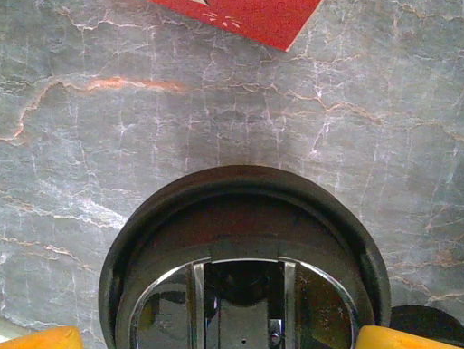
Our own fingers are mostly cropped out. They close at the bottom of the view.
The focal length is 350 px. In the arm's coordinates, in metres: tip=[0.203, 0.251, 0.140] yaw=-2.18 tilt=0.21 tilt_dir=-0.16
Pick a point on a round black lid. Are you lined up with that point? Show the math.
Round black lid: pixel (241, 304)
Spot straight below the gripper: (219, 341)
Offset right in the image ≈ 0.006 m
Offset up in the image ≈ 0.011 m
Image right, in the arm's axes = (cos(yaw), sin(yaw)) = (cos(-2.18), sin(-2.18)) = (-0.572, -0.820)
Image up, in the arm's axes = (-sin(yaw), cos(yaw)) = (0.820, -0.572)
Move = offset right · image right + offset up · image up = 0.006 · (-0.572, -0.820) + 0.011 · (0.820, -0.572) = (0.006, -0.011) m
Target = tip + move = (0.203, 0.251) + (0.006, -0.011) = (0.209, 0.240) m
Length of the move = √(0.006² + (-0.011)²) = 0.013 m
Lined up (within 0.02 m)? 0.013 < 0.02, so yes
